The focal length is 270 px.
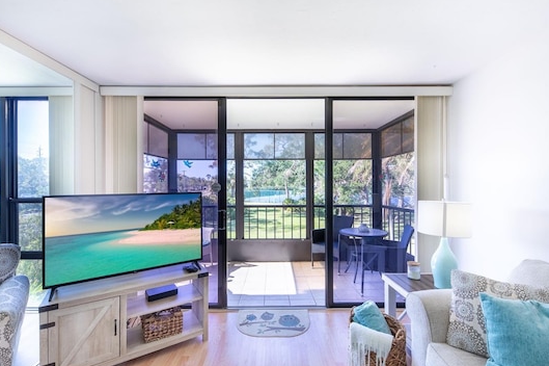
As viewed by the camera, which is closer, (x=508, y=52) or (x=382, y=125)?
(x=508, y=52)

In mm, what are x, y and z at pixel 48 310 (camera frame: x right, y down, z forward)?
(-1502, 842, 1741)

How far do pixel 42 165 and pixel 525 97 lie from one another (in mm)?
4454

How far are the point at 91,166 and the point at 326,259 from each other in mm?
2733

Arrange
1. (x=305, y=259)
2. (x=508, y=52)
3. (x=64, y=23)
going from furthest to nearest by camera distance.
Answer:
(x=305, y=259), (x=508, y=52), (x=64, y=23)

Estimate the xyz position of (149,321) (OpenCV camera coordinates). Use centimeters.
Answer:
(-103, 115, 219)

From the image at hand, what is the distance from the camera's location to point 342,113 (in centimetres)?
351

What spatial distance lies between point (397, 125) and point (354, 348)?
8.46 ft

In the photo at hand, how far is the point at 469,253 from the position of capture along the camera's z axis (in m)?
2.60

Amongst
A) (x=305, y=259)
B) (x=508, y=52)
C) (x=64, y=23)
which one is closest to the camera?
(x=64, y=23)

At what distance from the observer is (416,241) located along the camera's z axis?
2941 mm

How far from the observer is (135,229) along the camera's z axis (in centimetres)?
217

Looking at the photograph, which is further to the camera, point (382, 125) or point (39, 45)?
point (382, 125)

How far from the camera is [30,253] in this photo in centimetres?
282

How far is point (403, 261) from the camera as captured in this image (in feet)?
10.6

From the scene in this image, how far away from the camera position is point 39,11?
5.29 ft

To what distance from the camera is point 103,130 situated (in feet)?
9.47

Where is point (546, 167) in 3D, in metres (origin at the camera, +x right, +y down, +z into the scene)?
(1.87, -0.10, 1.86)

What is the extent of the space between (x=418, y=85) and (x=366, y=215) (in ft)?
5.39

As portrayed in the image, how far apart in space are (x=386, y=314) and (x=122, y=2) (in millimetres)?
2950

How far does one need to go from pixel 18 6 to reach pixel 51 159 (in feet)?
5.21

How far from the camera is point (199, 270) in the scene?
2.42 m

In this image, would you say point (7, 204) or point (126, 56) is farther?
point (7, 204)
